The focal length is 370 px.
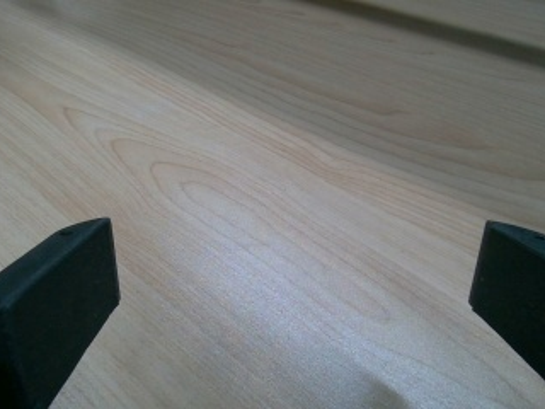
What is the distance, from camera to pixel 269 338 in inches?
6.46

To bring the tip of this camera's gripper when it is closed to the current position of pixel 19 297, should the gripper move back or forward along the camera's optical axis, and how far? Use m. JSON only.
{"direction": "back", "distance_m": 0.056}

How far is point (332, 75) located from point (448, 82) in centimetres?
10.8

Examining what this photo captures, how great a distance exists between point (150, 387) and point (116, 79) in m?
0.26

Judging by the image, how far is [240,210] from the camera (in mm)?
217

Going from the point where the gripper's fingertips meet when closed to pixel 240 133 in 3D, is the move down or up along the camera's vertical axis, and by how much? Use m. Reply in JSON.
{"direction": "up", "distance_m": 0.058}

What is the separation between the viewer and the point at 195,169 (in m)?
0.24

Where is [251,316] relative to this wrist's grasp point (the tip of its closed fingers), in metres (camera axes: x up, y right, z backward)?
(-0.045, -0.015, -0.058)

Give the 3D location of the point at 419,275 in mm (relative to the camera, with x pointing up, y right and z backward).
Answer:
(-37, 76, -194)

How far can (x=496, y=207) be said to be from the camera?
233 millimetres

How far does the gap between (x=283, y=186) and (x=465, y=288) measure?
114mm

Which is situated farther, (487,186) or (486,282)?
(487,186)

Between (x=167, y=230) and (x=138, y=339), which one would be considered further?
(x=167, y=230)

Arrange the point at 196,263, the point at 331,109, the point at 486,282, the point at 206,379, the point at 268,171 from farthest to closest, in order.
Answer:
1. the point at 331,109
2. the point at 268,171
3. the point at 196,263
4. the point at 206,379
5. the point at 486,282

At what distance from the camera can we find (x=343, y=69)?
352 mm

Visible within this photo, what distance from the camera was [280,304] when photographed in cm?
17.6

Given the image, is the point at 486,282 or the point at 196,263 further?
the point at 196,263

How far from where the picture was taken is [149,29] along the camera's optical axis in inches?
15.35

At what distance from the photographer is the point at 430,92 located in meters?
0.33

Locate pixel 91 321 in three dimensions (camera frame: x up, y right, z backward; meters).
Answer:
(-0.025, -0.039, -0.078)

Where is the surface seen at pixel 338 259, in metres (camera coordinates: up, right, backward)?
(-0.029, 0.034, -0.197)

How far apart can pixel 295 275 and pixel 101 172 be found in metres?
0.14

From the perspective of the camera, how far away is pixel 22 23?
0.38 m

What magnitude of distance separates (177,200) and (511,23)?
1.598 ft

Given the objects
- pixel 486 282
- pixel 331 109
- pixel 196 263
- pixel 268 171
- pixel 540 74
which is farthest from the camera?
pixel 540 74

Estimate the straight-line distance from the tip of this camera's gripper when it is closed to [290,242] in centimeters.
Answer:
9.1

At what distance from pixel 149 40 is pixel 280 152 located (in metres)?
0.22
